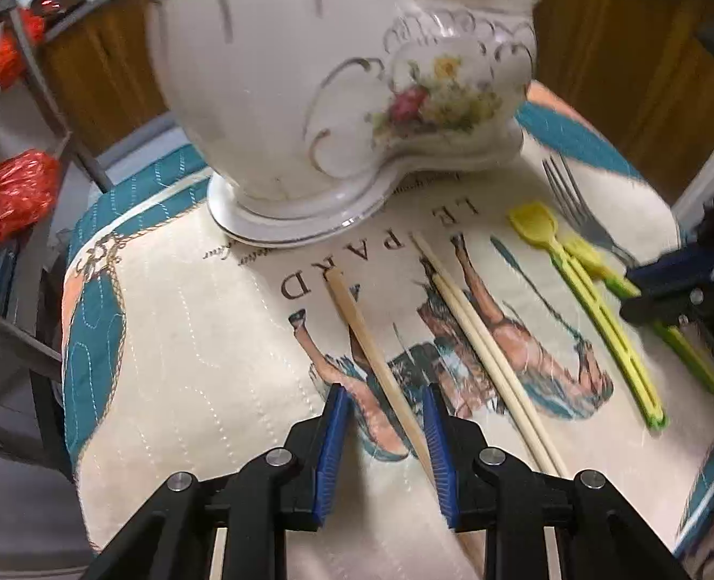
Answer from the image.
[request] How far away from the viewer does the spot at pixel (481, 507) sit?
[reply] 56 mm.
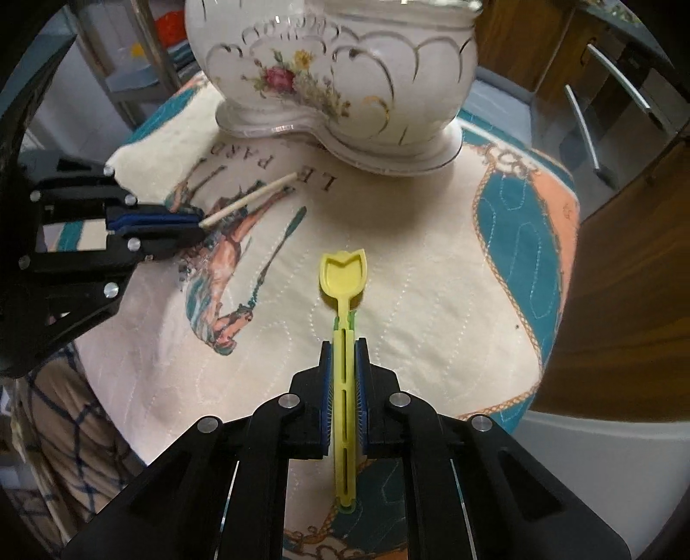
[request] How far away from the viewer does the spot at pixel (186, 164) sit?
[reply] 168 mm.
